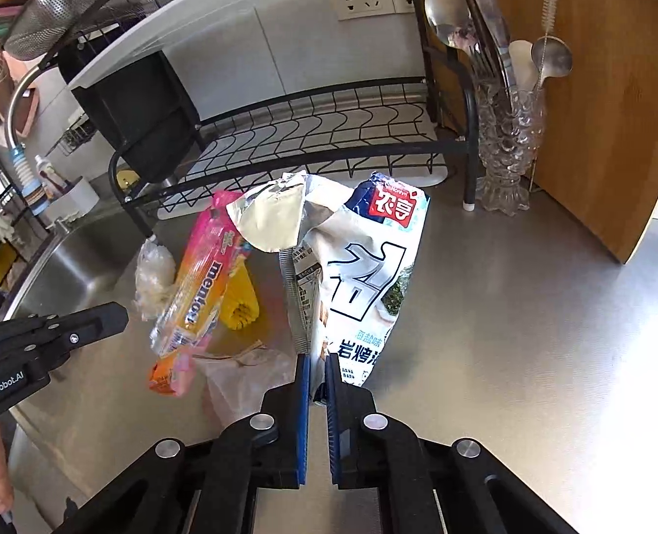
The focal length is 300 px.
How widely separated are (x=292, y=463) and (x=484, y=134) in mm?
263

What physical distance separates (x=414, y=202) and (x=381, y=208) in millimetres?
16

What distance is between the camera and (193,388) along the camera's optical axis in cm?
20.7

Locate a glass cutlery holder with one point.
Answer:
(508,145)

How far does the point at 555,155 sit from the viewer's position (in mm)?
230

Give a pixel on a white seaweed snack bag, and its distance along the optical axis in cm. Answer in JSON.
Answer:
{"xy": [363, 282], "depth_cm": 12.8}

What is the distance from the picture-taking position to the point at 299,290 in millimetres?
132

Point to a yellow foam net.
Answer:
[243, 297]

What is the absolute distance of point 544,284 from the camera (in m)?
0.20

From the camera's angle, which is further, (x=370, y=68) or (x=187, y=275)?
(x=370, y=68)

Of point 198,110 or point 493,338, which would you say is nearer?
point 493,338

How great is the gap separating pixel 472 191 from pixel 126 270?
0.43 metres

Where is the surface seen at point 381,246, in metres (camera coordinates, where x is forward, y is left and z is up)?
(0.127, -0.022, 0.009)

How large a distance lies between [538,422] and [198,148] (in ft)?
1.94

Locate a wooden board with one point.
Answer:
(608, 116)

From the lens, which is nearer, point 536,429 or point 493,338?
point 536,429

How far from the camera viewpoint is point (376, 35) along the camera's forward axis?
0.35 meters

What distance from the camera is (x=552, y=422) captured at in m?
0.13

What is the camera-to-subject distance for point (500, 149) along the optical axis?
0.22m

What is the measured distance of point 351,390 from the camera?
93mm

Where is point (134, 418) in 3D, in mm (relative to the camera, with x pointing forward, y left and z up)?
(195, 166, -128)
